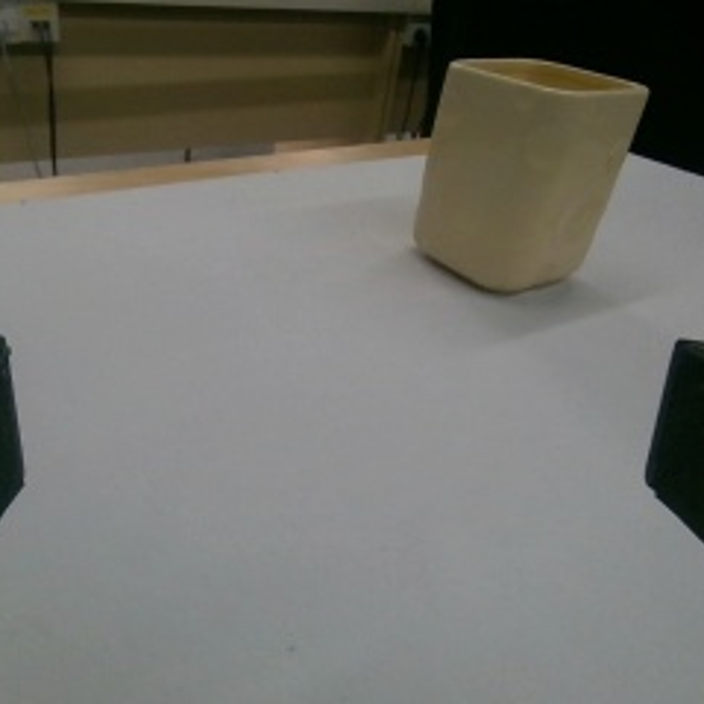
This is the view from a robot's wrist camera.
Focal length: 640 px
If the robot was trying to centre the cup, did its aim overshoot to the right?
=> no
To centre the cup by trimming the frame, which side should I trim, left or right?
=> left
